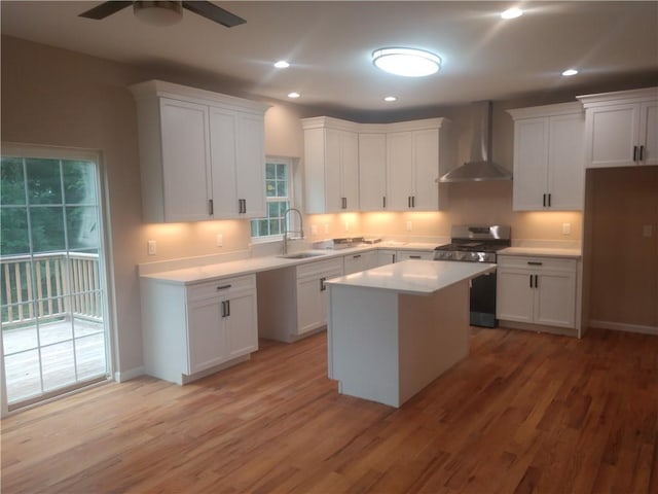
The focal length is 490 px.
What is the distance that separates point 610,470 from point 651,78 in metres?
3.97

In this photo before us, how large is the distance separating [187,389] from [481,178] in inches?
154

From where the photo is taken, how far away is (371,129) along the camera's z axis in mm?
6465

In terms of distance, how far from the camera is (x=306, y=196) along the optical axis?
6012 mm

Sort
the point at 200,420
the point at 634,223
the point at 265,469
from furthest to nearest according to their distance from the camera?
1. the point at 634,223
2. the point at 200,420
3. the point at 265,469

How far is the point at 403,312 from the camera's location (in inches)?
138

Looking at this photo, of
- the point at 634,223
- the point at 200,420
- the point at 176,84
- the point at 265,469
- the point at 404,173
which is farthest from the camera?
the point at 404,173

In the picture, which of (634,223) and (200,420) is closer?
(200,420)

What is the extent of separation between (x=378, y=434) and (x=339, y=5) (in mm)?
2634

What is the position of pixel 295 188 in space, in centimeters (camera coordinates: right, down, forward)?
(-41, -70, 598)

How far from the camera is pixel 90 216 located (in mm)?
3977

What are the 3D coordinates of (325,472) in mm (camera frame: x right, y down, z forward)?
(-20, 1246, 2723)

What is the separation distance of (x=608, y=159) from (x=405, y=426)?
3.46 meters

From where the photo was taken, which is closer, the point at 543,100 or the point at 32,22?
the point at 32,22

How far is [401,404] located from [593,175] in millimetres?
3536

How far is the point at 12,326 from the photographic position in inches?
139

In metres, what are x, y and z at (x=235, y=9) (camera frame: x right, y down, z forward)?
(-0.56, -1.42, 2.95)

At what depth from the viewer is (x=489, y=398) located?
367cm

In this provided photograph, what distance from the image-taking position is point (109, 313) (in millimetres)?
4090

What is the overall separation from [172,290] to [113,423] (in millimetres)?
1086

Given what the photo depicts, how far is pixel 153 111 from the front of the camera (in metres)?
4.06

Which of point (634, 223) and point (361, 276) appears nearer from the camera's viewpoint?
point (361, 276)

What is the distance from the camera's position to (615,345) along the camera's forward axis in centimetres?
492
